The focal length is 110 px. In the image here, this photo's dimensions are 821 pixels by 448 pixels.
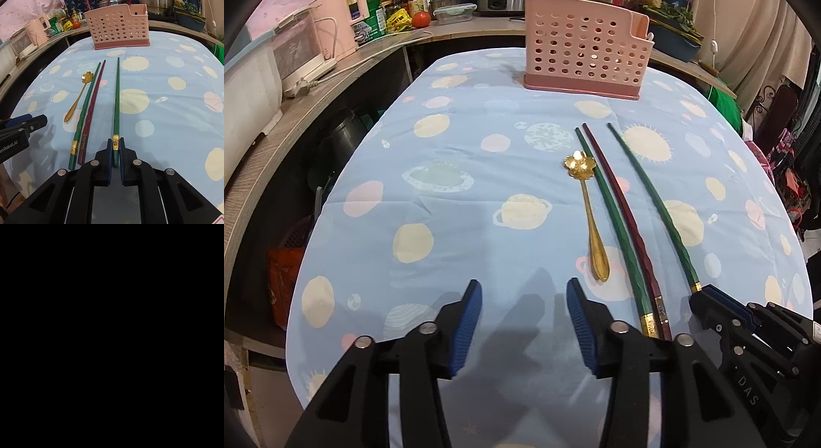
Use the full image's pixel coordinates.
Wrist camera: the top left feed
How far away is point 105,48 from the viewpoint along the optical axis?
1.000 ft

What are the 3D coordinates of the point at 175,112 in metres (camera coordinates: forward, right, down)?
(0.132, 0.089, 0.000)

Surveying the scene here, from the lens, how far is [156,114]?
13.8 centimetres

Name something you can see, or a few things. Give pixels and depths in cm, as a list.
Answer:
- pink perforated utensil holder (118, 29): 24.8 cm
- lone green chopstick (117, 96): 16.8 cm
- dark red chopstick (90, 111): 16.2 cm
- gold spoon (79, 95): 19.2 cm

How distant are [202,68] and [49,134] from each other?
359mm

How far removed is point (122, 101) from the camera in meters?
0.16

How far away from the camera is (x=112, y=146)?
0.347 ft

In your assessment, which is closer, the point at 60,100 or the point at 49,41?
the point at 60,100

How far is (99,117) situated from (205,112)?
0.541ft

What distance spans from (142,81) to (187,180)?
169mm

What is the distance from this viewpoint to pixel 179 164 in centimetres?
9.3

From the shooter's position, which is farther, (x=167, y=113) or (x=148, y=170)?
(x=167, y=113)

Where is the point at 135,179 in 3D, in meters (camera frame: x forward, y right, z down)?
(0.063, 0.016, 0.047)

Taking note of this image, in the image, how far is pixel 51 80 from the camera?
0.26 metres

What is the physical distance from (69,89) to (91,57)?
0.13 m

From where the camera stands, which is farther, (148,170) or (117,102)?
(117,102)

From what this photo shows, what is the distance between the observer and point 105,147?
0.13 m

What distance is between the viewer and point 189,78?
161 millimetres
